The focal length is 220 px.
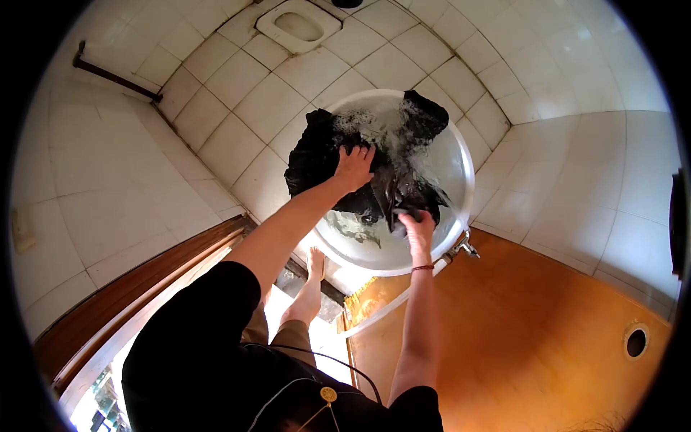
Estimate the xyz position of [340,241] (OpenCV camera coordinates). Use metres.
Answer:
(-0.026, 0.047, 0.603)

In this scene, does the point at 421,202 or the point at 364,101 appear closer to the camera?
the point at 364,101

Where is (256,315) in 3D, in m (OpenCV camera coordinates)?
(-0.266, 0.261, 0.554)

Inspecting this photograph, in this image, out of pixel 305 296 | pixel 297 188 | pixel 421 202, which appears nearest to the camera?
pixel 297 188

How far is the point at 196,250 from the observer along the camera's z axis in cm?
50.2

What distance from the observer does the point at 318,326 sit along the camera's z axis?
111.7cm

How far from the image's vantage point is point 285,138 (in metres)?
0.99

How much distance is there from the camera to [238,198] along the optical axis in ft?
3.37

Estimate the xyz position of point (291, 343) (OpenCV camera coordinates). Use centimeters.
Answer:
(-17.0, 34.5, 56.1)

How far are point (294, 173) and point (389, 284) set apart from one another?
1.967 ft

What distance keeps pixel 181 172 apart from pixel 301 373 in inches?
34.71

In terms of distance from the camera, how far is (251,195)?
40.27 inches

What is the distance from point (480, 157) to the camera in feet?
3.56

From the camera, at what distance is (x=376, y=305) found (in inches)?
32.80

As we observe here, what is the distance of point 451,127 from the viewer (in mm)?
534

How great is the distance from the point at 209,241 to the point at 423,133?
0.70 metres

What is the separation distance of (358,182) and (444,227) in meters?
0.33

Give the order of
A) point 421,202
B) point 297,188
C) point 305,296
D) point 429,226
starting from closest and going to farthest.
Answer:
1. point 429,226
2. point 297,188
3. point 421,202
4. point 305,296

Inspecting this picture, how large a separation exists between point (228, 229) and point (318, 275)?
439 mm

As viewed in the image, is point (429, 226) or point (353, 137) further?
point (353, 137)

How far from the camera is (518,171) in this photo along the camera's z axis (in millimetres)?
788

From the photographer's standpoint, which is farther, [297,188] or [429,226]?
[297,188]

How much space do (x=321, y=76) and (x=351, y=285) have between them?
3.616 ft
